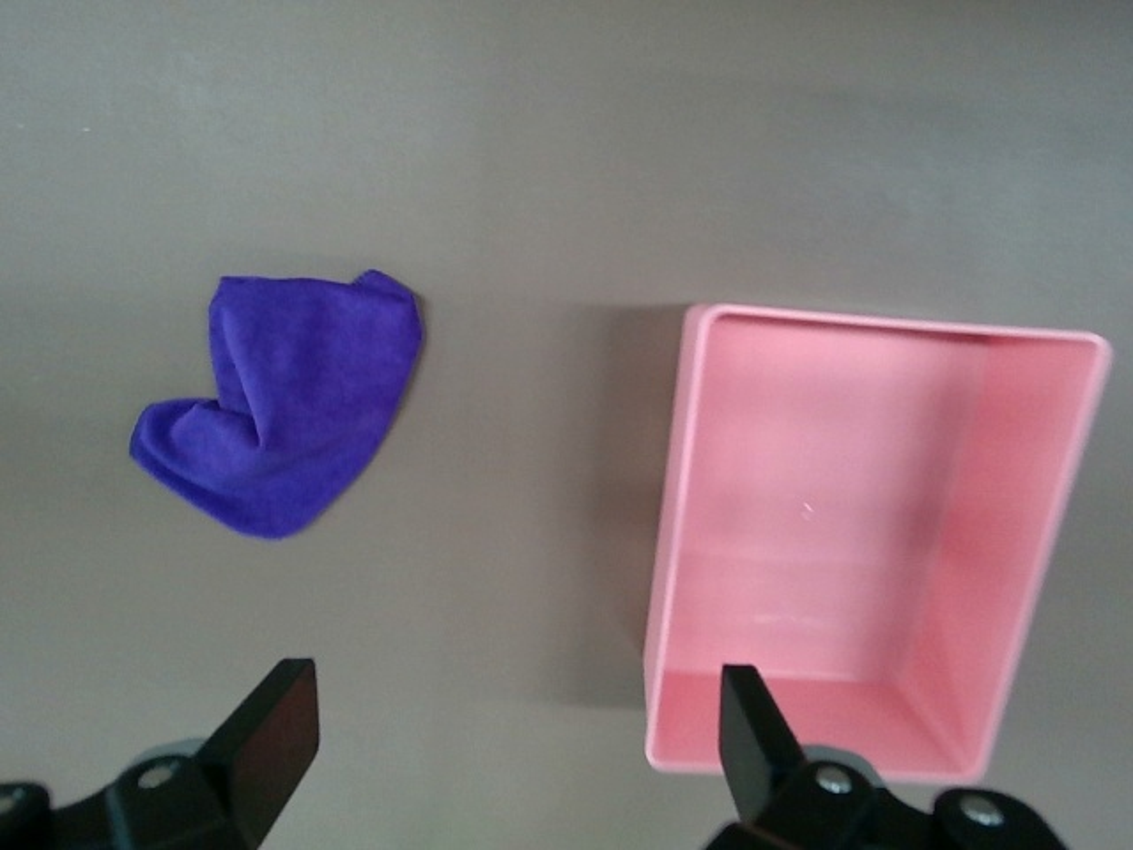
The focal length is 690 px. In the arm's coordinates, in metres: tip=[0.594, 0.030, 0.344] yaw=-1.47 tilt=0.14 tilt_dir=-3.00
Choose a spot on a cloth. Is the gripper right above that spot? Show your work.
Cloth: pixel (312, 355)
Going straight down, the gripper lands at: (547, 389)
Offset right in the image ~ -0.158 m
Offset up in the image ~ 0.031 m
Image right, in the arm's axes = (cos(yaw), sin(yaw)) = (cos(-1.47), sin(-1.47)) = (0.101, -0.995)
Image up, in the arm's axes = (-sin(yaw), cos(yaw)) = (0.995, 0.101)
Move = offset right * image right + offset up * image up = -0.158 * (0.101, -0.995) + 0.031 * (0.995, 0.101) = (0.015, 0.160) m
Target = tip + move = (0.594, 0.030) + (0.015, 0.160) = (0.609, 0.190) m
Distance to move = sqrt(0.015**2 + 0.160**2) = 0.161 m
Lined up (within 0.02 m)? 0.161 >= 0.02, so no
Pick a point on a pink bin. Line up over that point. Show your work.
Pink bin: pixel (871, 470)
Going straight down, the gripper lands at: (547, 389)
Offset right in the image ~ 0.243 m
Offset up in the image ~ -0.066 m
Image right, in the arm's axes = (cos(yaw), sin(yaw)) = (cos(-1.47), sin(-1.47)) = (0.101, -0.995)
Image up, in the arm's axes = (-sin(yaw), cos(yaw)) = (0.995, 0.101)
Move = offset right * image right + offset up * image up = 0.243 * (0.101, -0.995) + (-0.066) * (0.995, 0.101) = (-0.041, -0.248) m
Target = tip + move = (0.594, 0.030) + (-0.041, -0.248) = (0.553, -0.218) m
Distance to move = sqrt((-0.041)**2 + (-0.248)**2) = 0.251 m
Already lined up (within 0.02 m)? 0.251 >= 0.02, so no
